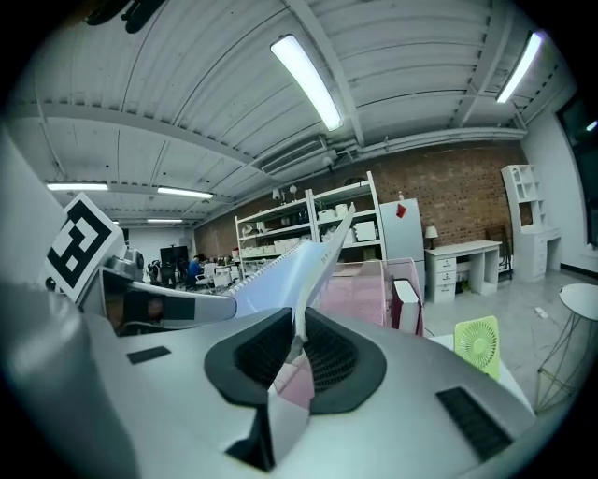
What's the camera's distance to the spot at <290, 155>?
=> roughly 229.5 cm
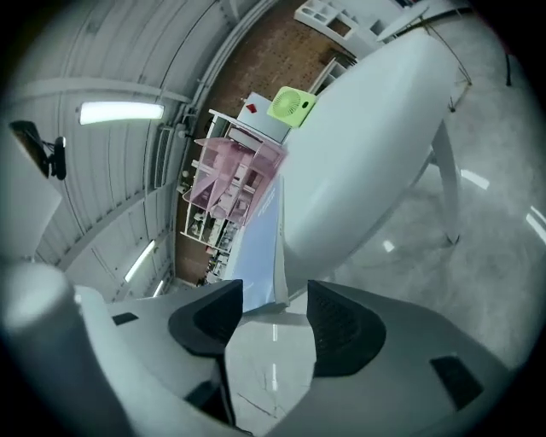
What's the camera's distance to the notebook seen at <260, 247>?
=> roughly 18.1 cm
